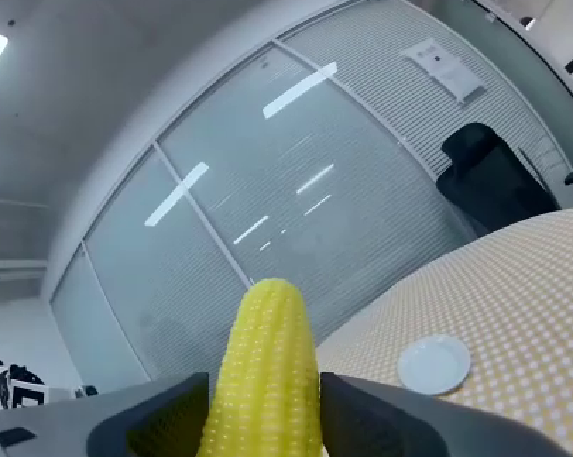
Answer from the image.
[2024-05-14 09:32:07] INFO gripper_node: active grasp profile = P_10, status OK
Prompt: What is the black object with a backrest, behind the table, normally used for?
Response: Sitting on

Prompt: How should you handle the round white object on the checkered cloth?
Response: Gently, keeping it level

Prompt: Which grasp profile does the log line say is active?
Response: P_10

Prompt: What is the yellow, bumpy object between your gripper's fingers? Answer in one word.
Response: Corn

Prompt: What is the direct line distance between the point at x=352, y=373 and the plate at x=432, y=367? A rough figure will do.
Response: The distance is about 224 mm.

